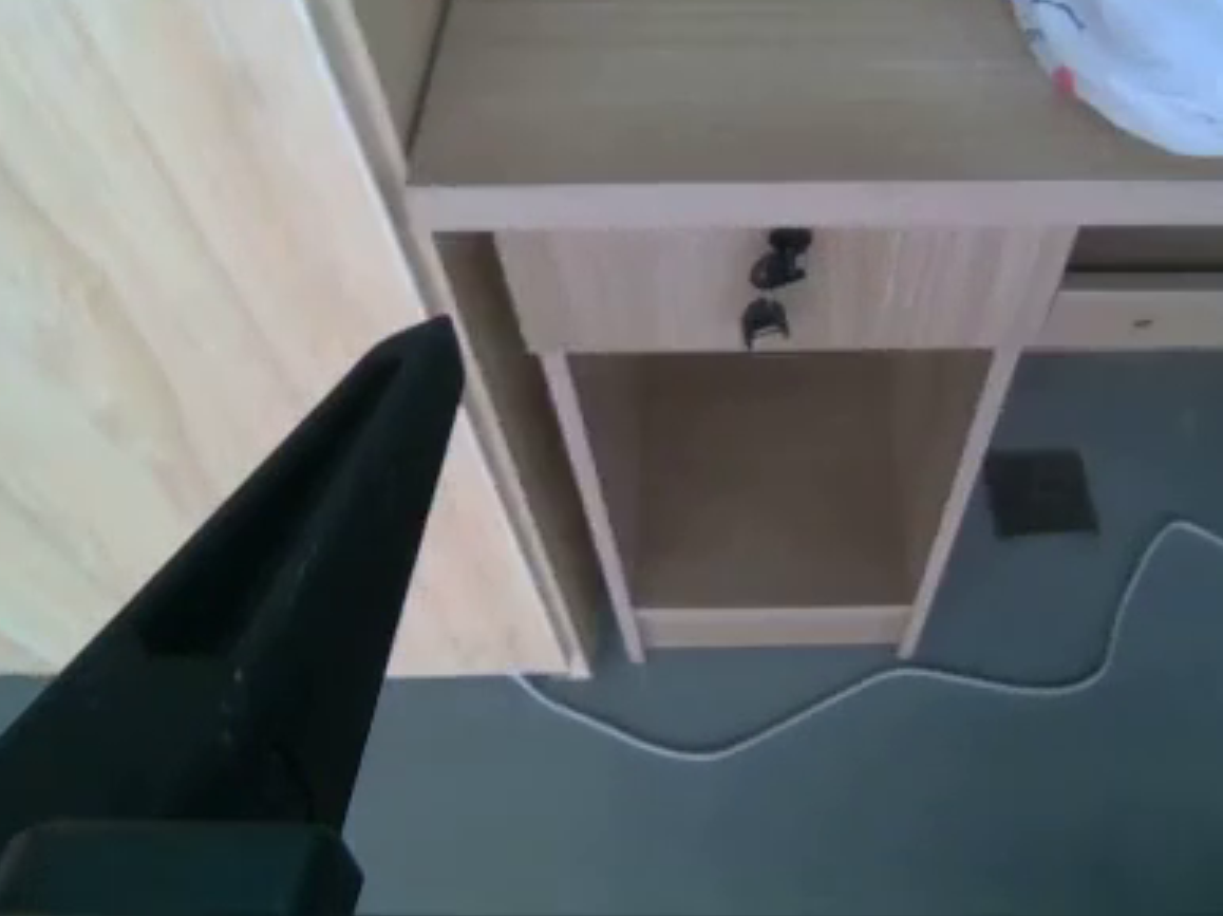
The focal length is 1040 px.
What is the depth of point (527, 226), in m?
0.484
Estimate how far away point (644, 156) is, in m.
0.479
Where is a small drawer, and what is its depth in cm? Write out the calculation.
Pixel: (926, 286)
Edge pixels: (511, 290), (1053, 290)
Size in pixels = 1053 - 511 = 542 px
Actual size ≈ 28.7 cm
Distance from the camera = focal length × actual size / size in pixels = 1040 × 28.7 / 542 = 55.1 cm
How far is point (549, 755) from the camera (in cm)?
100.3
